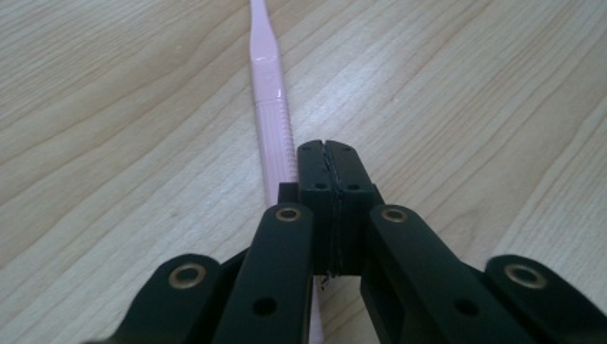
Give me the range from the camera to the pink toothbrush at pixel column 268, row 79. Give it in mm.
129 mm
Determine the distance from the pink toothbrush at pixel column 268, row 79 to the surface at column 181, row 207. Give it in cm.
6.1 cm
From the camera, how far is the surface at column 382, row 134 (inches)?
5.0 in
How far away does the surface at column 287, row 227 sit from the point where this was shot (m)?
0.071 m
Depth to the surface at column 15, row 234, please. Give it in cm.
10.5 cm
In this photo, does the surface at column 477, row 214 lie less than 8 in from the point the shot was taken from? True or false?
True
